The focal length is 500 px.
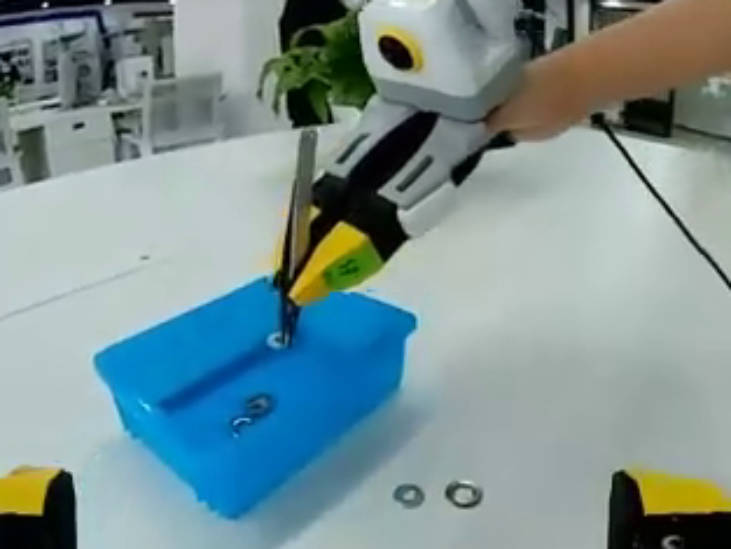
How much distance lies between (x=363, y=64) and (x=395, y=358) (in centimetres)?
54.2

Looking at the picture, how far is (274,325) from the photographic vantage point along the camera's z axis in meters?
0.368

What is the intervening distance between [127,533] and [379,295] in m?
0.303

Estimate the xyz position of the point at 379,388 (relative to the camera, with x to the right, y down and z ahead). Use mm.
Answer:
(9, 72, 304)

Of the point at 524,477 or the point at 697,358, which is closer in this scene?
the point at 524,477

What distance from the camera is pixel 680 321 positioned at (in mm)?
403

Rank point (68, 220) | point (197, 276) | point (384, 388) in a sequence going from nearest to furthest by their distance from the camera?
point (384, 388) → point (197, 276) → point (68, 220)

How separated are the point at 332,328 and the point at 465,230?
32.2cm

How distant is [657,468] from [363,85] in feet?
2.074

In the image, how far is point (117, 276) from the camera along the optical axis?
0.470 meters

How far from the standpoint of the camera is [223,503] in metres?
0.212

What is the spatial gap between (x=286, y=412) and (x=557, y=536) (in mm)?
151

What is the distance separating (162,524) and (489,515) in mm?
166

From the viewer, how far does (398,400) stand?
31.6 centimetres

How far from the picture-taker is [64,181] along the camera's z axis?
864mm

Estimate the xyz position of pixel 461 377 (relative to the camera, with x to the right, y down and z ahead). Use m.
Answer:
(0.068, 0.073, 0.340)

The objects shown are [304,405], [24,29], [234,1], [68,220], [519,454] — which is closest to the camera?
[304,405]

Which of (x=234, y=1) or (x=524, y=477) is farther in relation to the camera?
(x=234, y=1)

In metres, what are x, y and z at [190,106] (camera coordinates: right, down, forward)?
(-0.981, -0.946, 2.543)

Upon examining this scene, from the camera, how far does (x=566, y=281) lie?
484mm

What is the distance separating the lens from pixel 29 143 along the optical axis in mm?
2132

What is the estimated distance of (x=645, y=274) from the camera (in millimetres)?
502

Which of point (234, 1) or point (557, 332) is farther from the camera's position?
point (234, 1)
